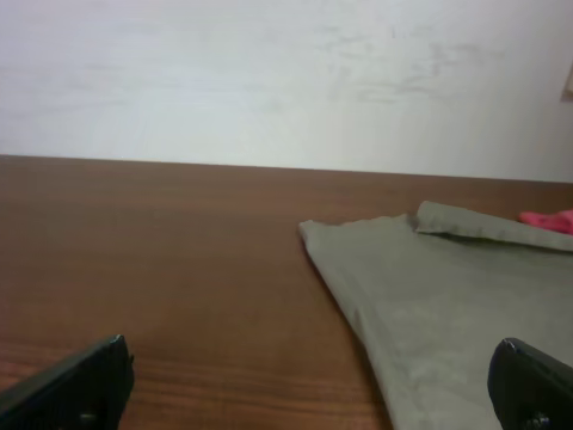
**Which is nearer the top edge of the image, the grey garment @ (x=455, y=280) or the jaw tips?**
The grey garment @ (x=455, y=280) is closer to the top edge than the jaw tips.

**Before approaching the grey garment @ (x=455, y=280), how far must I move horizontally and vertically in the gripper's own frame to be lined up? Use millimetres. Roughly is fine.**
It's 143 millimetres to the right and 150 millimetres down.

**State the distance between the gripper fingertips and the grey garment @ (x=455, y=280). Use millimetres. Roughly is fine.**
The grey garment @ (x=455, y=280) is 328 millimetres away.

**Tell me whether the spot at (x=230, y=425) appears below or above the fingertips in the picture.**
In the picture, the spot at (x=230, y=425) is below the fingertips.

